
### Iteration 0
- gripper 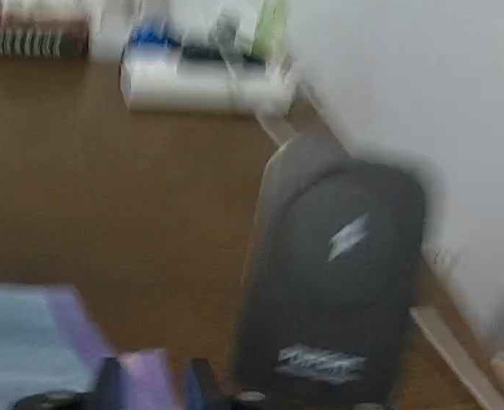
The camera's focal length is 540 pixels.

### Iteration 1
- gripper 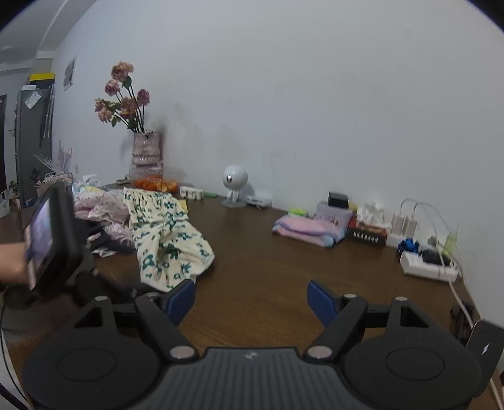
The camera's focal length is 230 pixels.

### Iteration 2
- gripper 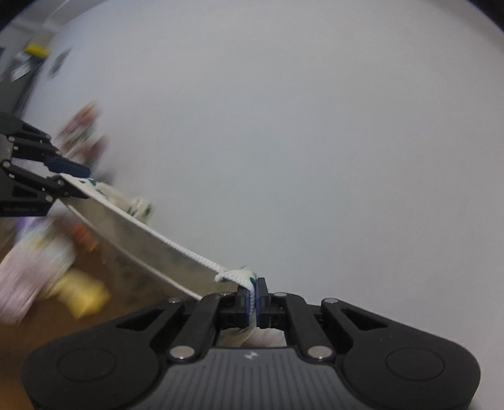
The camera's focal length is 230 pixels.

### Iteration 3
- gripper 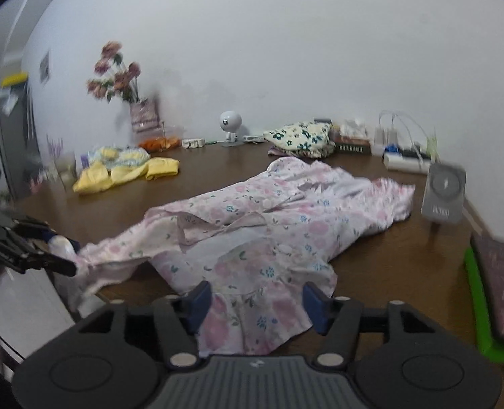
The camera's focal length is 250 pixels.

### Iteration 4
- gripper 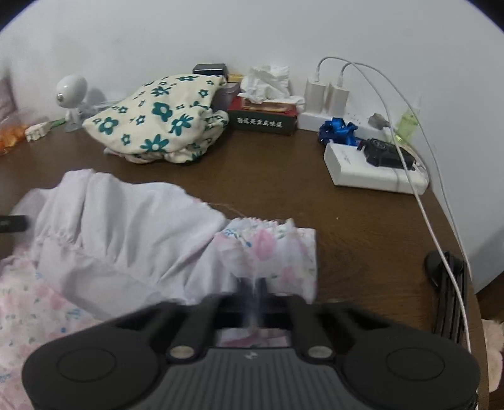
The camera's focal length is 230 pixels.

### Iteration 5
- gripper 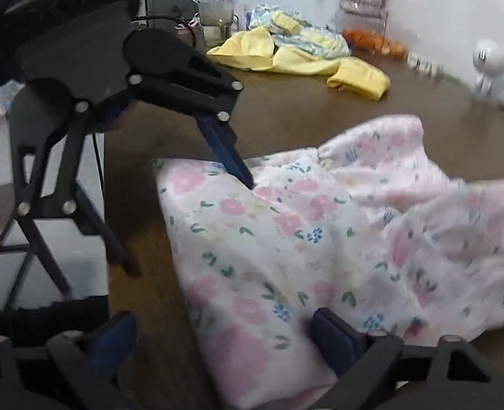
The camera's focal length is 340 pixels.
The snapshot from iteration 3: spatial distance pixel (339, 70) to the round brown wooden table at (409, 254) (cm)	67.9
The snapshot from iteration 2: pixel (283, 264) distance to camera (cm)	75.8
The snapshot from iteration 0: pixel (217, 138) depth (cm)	41.1
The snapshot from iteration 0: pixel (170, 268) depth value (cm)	26.7
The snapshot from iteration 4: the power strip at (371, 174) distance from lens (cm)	25.4
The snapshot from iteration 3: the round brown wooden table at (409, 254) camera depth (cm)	25.4
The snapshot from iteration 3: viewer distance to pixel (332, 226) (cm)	27.6
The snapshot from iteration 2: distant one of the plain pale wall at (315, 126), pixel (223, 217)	pixel (223, 217)
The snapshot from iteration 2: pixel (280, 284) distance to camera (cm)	76.2
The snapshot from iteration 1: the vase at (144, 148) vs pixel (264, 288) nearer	pixel (264, 288)
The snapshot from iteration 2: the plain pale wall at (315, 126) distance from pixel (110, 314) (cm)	84.5
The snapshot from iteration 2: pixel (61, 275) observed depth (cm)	50.7
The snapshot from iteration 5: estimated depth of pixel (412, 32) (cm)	83.1
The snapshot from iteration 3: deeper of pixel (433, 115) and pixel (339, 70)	pixel (339, 70)
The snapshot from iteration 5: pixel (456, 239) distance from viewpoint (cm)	18.0
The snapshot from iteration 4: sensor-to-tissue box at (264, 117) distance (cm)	33.1
